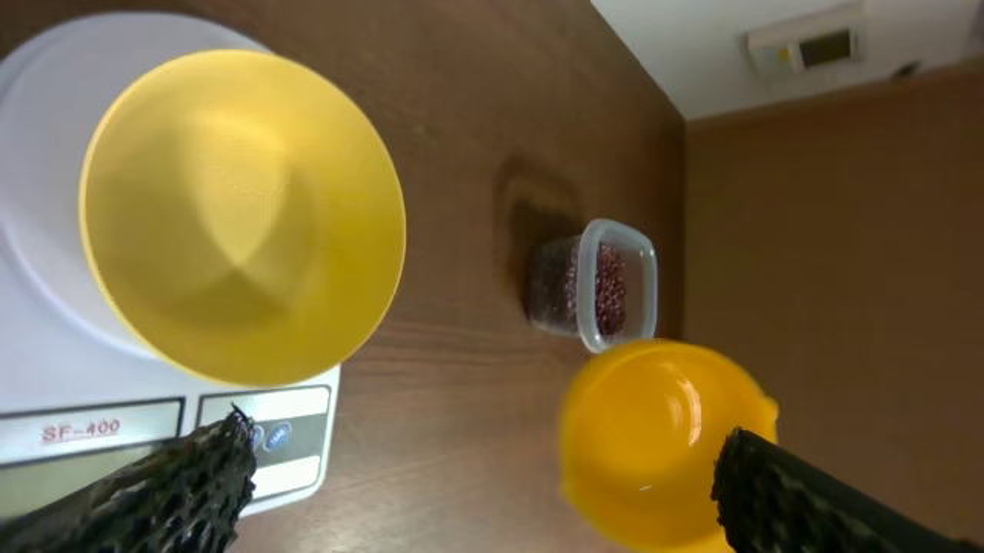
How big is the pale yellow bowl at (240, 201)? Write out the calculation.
True span ~ 11.4 cm
Opposite edges: (242, 51), (242, 383)
Apparent span = 383 - 51 = 332 px
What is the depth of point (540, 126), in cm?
49.1
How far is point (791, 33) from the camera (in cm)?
61.4
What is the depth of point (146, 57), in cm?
18.7
